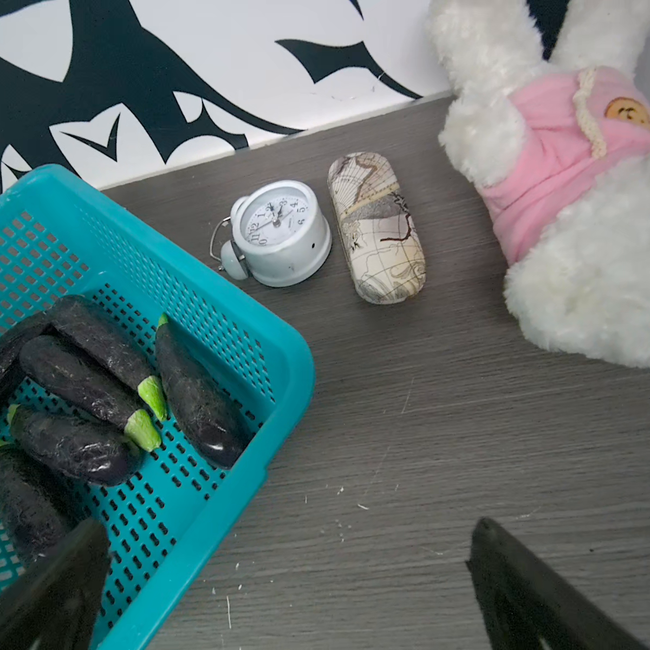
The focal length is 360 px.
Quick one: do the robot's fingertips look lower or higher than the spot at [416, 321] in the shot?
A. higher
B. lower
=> B. lower
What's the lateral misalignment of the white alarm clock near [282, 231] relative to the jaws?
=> 1.7 centimeters left
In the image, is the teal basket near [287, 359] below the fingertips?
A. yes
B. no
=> B. no
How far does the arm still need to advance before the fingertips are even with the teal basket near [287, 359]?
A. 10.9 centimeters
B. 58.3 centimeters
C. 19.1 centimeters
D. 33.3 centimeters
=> A. 10.9 centimeters
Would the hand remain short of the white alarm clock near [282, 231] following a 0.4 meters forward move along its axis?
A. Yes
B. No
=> B. No
